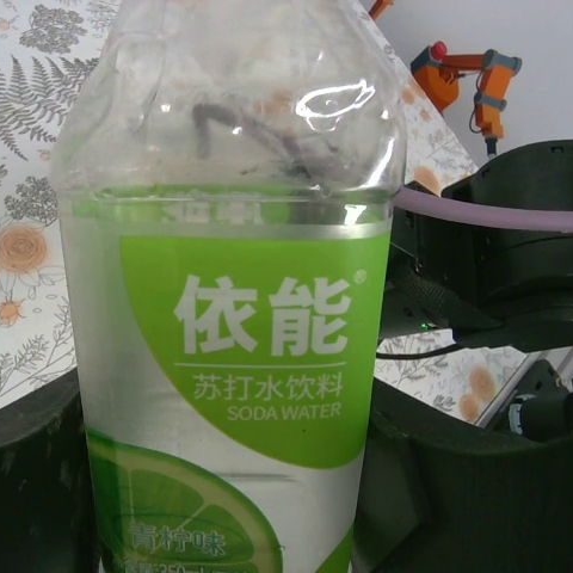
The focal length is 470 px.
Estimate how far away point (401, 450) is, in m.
0.072
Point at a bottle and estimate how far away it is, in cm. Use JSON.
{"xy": [229, 154], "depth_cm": 6.5}
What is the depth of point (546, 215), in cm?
17.3
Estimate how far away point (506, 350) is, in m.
0.571
